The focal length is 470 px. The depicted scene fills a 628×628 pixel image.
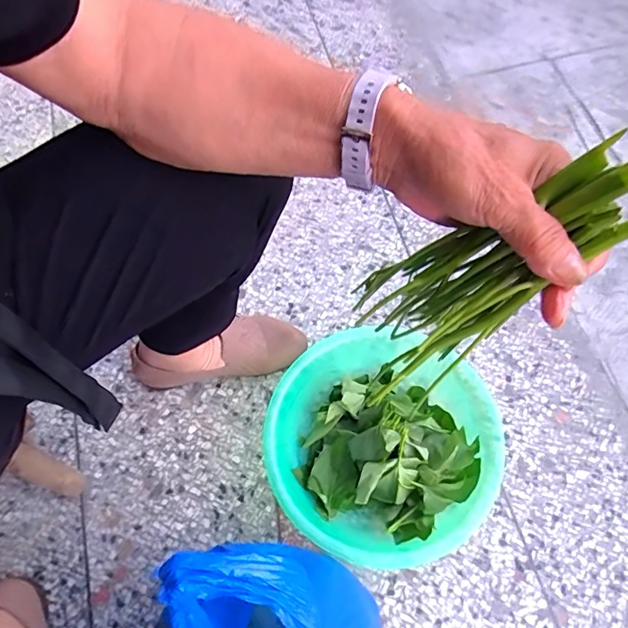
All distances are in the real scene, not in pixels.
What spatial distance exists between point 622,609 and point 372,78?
26.40 inches

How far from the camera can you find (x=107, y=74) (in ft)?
0.957

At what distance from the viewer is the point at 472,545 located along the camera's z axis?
1.943ft

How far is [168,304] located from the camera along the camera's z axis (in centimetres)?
44.0

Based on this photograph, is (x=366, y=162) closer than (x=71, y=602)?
Yes

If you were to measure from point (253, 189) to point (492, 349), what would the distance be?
47.9cm

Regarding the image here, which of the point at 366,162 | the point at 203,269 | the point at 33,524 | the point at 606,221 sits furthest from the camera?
the point at 33,524

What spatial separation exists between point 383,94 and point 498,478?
21.34 inches

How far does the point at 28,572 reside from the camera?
0.593 meters

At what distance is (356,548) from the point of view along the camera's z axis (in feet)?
1.730

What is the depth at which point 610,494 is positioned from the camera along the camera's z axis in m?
0.608

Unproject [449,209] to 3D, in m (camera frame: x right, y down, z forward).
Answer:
(0.077, -0.059, 0.269)

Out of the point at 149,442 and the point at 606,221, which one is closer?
the point at 606,221

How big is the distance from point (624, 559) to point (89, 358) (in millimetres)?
680

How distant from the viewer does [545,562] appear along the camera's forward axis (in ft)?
1.895

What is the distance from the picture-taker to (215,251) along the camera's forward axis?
409mm

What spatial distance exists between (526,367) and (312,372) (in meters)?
0.321

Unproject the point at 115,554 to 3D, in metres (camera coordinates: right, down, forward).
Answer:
(-0.257, 0.313, 0.604)

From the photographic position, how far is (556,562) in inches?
22.72

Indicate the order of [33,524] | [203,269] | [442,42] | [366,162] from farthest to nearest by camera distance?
1. [442,42]
2. [33,524]
3. [203,269]
4. [366,162]

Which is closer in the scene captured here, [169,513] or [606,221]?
[606,221]

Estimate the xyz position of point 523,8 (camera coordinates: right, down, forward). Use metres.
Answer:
(0.400, -0.580, 0.910)
